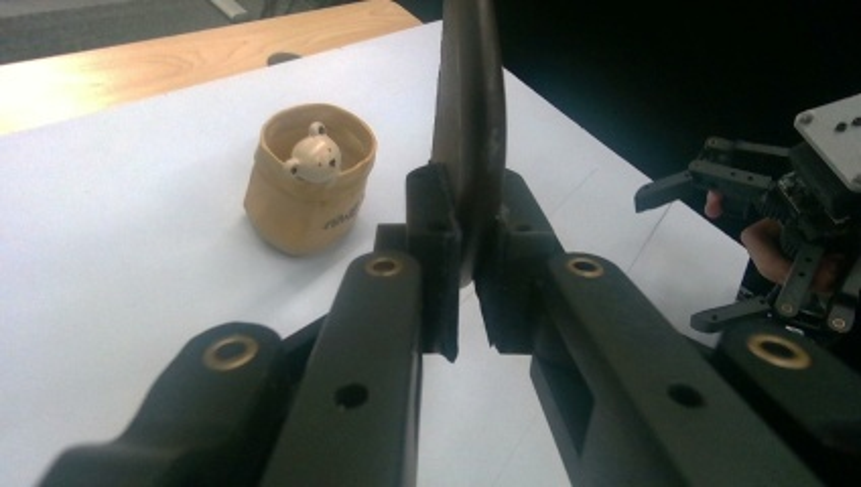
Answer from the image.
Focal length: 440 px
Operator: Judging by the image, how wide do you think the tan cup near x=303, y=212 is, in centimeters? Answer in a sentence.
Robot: The tan cup near x=303, y=212 has a width of 7.1cm.
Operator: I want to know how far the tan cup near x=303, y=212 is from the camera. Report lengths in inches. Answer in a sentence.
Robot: The range from the camera to the tan cup near x=303, y=212 is 11.2in.
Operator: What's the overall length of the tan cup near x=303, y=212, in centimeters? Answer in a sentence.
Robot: Judging from the image, the tan cup near x=303, y=212 is about 10.5cm long.
